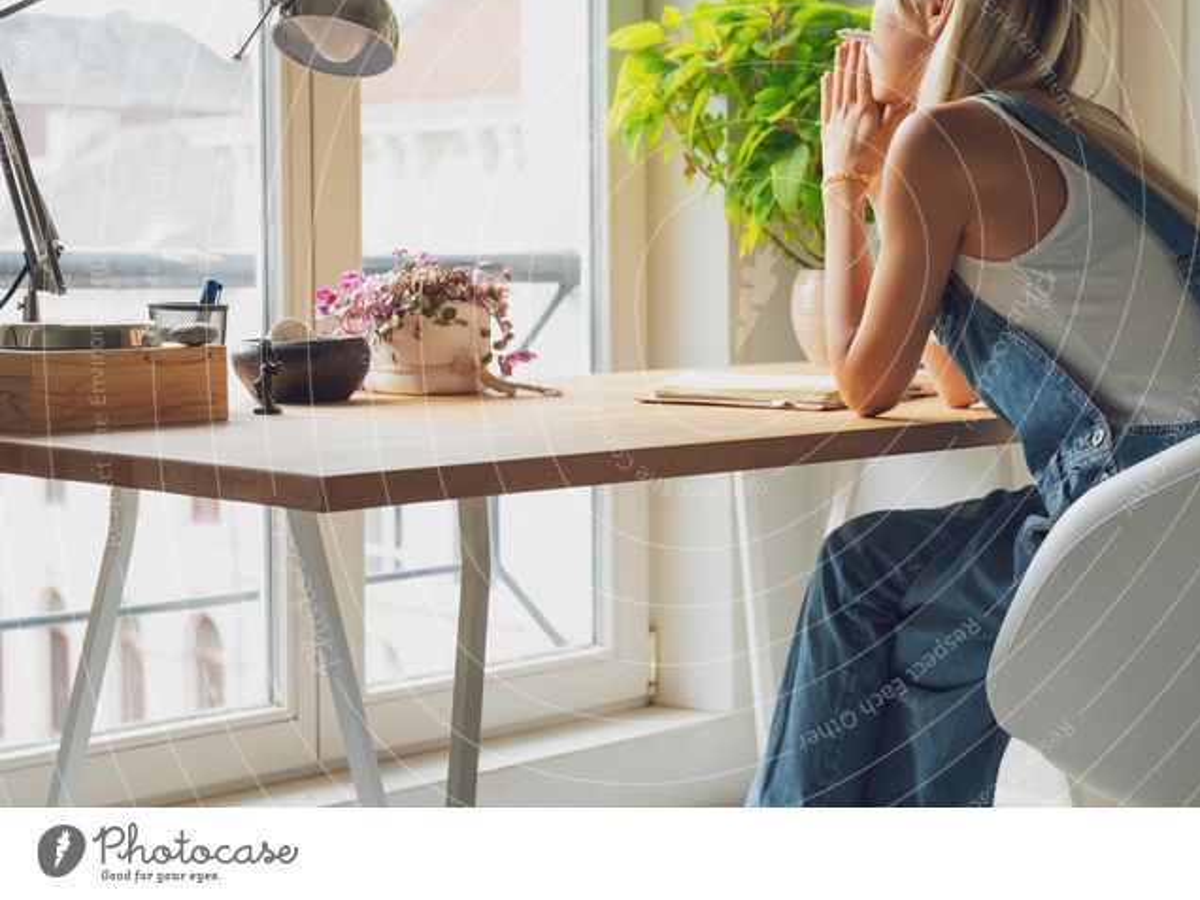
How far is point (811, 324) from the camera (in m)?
2.340
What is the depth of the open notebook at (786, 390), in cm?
191.1
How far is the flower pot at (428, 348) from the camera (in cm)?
198.4
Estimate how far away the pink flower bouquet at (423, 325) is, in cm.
200.0
